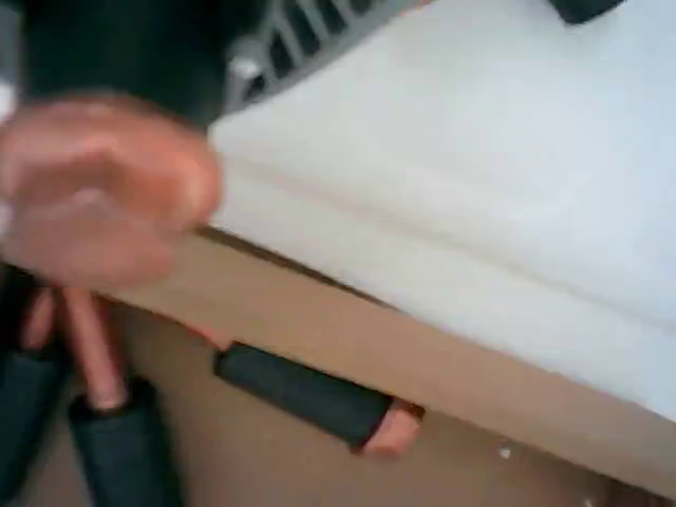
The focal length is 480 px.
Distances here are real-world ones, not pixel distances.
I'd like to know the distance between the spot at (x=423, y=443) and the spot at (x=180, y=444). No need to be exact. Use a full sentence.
The spot at (x=423, y=443) and the spot at (x=180, y=444) sit about 11 cm from each other.
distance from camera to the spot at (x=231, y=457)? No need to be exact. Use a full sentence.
The camera sees the spot at (x=231, y=457) at a depth of 21 cm.
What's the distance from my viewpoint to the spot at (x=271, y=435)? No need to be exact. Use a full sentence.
Looking through the camera, the spot at (x=271, y=435) is about 21 cm away.
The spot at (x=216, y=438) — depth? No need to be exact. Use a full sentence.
The spot at (x=216, y=438) is at a depth of 21 cm.
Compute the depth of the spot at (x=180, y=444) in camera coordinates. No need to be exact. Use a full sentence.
Looking through the camera, the spot at (x=180, y=444) is about 21 cm away.
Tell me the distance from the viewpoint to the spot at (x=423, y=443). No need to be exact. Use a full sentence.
The z-distance from the camera to the spot at (x=423, y=443) is 21 cm.
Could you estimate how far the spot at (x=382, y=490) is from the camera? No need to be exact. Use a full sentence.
The depth of the spot at (x=382, y=490) is 21 cm.
